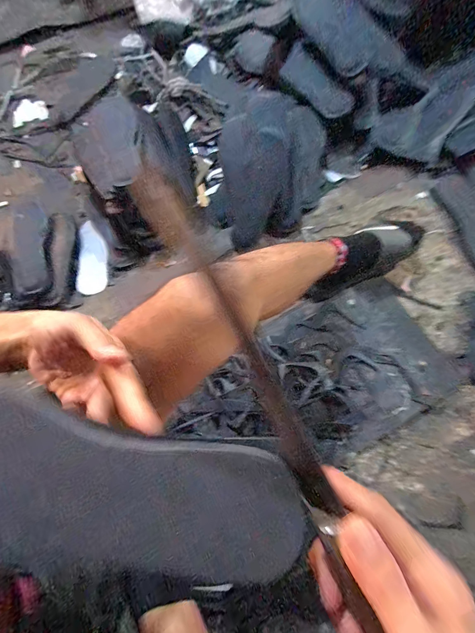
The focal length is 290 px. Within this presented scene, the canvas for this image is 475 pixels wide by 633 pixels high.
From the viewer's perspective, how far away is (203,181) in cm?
75.7

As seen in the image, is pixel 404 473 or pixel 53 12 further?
pixel 53 12

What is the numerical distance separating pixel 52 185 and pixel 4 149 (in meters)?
0.185

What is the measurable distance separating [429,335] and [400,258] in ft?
0.554

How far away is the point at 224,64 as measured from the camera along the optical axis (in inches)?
30.84

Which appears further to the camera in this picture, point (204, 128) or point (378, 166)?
point (204, 128)

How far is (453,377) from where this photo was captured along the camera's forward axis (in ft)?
1.875

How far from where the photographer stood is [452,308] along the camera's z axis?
24.02 inches

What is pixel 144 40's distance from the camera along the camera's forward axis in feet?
2.813

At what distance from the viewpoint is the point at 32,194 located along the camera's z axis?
766 mm

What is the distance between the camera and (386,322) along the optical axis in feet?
1.986

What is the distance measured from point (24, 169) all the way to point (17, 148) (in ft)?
0.231

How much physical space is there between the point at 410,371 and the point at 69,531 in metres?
0.592

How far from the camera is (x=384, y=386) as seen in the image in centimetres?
56.5

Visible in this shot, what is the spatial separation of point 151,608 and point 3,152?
3.429 ft

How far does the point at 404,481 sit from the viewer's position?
1.740ft

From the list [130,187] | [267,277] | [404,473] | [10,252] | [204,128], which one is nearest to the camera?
[267,277]

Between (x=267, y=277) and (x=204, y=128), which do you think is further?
(x=204, y=128)

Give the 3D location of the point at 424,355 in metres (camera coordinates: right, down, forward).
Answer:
(0.369, 0.077, 0.581)

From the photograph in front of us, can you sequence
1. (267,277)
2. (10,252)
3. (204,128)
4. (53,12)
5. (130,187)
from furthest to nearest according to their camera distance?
(53,12), (204,128), (10,252), (130,187), (267,277)

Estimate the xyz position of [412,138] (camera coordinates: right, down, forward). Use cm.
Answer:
(41.2, -41.9, 69.2)

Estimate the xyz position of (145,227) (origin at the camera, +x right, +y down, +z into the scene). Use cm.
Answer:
(-20.7, -19.9, 65.9)

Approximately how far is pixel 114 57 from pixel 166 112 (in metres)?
0.285
